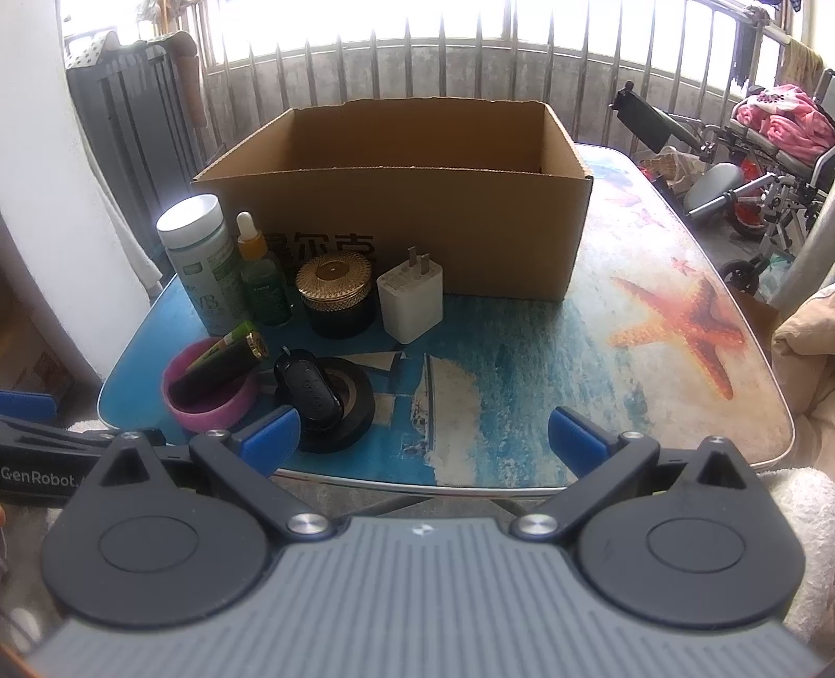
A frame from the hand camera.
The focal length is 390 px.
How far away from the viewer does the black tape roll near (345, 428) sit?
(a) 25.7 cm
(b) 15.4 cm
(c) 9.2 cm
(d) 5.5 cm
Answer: (a) 25.7 cm
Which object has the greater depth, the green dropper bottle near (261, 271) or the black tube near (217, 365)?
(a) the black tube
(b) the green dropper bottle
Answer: (b) the green dropper bottle
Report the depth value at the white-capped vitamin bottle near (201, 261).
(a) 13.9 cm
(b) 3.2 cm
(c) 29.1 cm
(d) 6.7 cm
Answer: (c) 29.1 cm
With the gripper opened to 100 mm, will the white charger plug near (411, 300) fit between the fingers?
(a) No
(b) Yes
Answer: (b) Yes
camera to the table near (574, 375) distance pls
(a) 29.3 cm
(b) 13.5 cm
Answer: (a) 29.3 cm
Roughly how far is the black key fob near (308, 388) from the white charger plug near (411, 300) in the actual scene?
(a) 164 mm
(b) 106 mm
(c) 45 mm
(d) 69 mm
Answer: (b) 106 mm
